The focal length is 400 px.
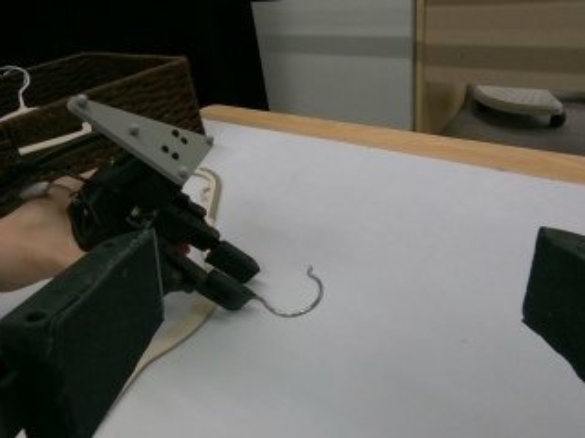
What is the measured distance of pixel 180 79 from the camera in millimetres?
519

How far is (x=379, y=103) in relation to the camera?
5.201 ft

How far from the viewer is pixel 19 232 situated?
265mm

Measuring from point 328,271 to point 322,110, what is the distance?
5.028 feet

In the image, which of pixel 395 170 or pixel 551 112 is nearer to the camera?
pixel 395 170

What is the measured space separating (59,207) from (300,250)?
0.188m

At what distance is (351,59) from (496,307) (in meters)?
1.451

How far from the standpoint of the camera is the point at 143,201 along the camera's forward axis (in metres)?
0.269

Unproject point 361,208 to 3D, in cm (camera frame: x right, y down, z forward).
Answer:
(6.8, -1.0, 39.0)

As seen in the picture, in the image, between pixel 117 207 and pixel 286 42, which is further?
pixel 286 42

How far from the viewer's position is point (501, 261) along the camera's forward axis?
304 millimetres

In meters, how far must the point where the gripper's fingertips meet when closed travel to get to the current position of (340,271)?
0.220

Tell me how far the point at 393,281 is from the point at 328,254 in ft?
0.210

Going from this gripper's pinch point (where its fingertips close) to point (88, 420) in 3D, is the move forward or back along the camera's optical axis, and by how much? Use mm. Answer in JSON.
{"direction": "back", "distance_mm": 46}

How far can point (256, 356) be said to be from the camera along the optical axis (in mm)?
274

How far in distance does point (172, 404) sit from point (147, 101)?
370mm

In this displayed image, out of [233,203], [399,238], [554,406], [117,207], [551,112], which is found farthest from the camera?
[551,112]

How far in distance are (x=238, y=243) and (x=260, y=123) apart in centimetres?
32.2

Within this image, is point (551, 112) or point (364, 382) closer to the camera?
point (364, 382)

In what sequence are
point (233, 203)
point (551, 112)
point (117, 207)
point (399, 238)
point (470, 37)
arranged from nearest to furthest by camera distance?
point (117, 207)
point (399, 238)
point (233, 203)
point (470, 37)
point (551, 112)

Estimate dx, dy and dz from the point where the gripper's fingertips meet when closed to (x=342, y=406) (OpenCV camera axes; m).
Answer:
(0.017, 0.105, 0.123)

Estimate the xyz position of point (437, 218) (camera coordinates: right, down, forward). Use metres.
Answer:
(0.134, -0.001, 0.360)

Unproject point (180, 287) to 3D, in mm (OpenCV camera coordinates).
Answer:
(-77, 47, 275)

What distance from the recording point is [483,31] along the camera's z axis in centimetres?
126.0

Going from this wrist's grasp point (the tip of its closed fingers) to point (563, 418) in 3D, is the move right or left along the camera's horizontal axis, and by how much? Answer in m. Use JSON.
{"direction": "right", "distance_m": 0.133}

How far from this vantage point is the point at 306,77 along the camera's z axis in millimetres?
1715

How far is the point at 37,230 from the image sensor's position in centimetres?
26.7
